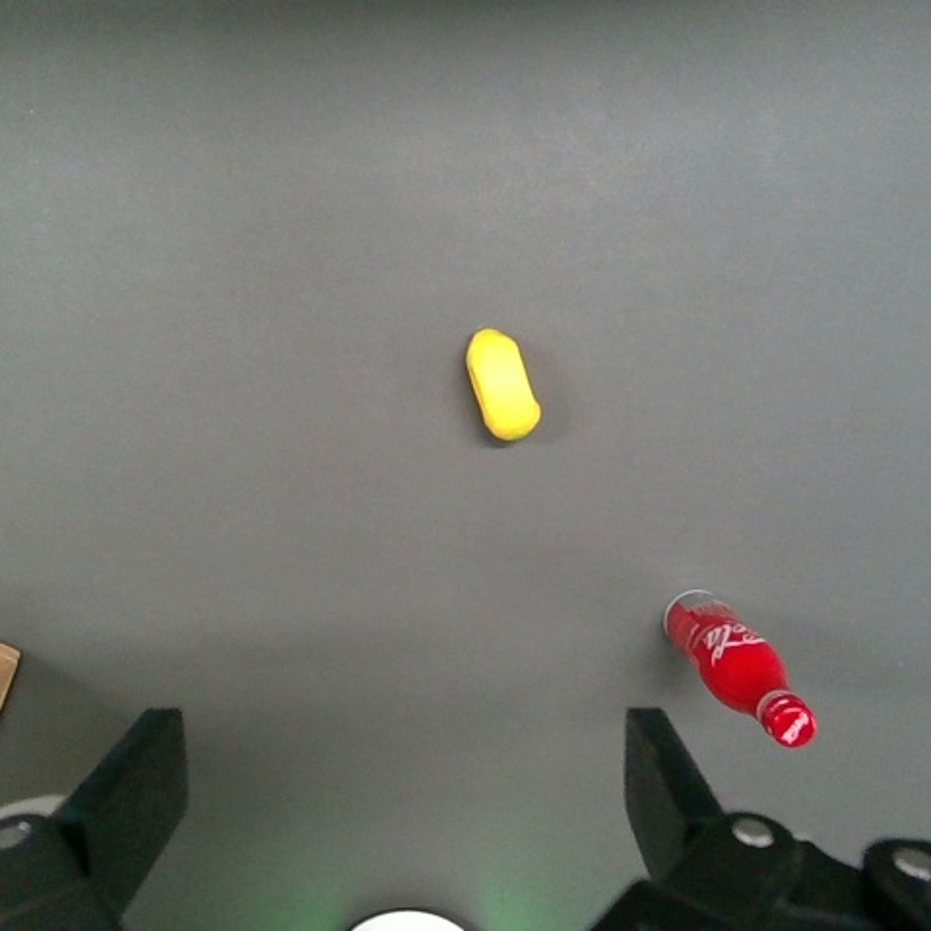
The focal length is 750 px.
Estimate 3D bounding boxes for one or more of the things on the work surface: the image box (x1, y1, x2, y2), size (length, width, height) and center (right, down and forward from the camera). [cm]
- red soda bottle: [663, 590, 817, 749]; [4.7, 3.2, 19.4]; [18.3, 13.2, 52.9] cm
- yellow oblong object: [466, 328, 541, 442]; [8.2, 4.1, 5.1]; [2.6, -6.1, 56.7] cm

